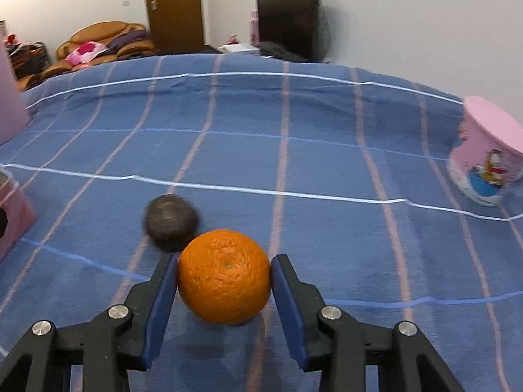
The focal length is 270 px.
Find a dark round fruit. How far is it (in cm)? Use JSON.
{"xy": [171, 223], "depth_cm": 16.8}
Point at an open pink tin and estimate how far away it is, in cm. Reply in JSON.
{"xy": [16, 213], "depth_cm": 18.2}
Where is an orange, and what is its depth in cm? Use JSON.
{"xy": [224, 276], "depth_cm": 10.8}
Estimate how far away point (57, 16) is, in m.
2.822
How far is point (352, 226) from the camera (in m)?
0.177
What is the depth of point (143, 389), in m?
0.106
